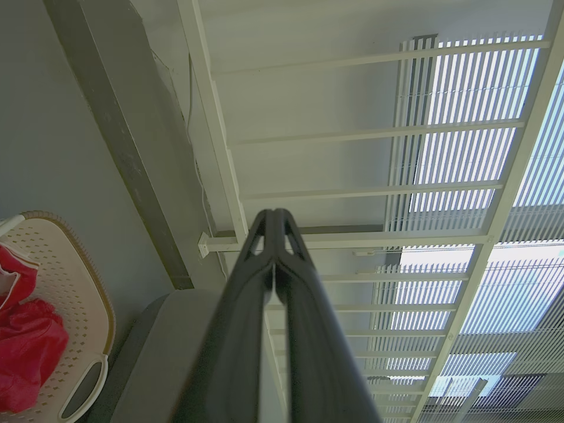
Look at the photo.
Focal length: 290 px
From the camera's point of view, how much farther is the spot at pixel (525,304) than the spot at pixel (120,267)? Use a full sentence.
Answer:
The additional distance from the camera to the spot at pixel (525,304), beyond the spot at pixel (120,267), is 70.7 centimeters.
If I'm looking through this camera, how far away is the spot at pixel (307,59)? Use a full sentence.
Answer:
The spot at pixel (307,59) has a depth from the camera of 87.1 centimeters.
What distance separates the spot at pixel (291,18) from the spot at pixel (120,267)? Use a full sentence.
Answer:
Taking depth into account, the spot at pixel (291,18) and the spot at pixel (120,267) are 81.3 centimeters apart.
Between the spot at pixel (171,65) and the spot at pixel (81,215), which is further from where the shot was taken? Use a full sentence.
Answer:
Of the spot at pixel (81,215) and the spot at pixel (171,65), the camera is farther from the spot at pixel (171,65).
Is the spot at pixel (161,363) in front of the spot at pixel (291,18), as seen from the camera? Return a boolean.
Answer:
true
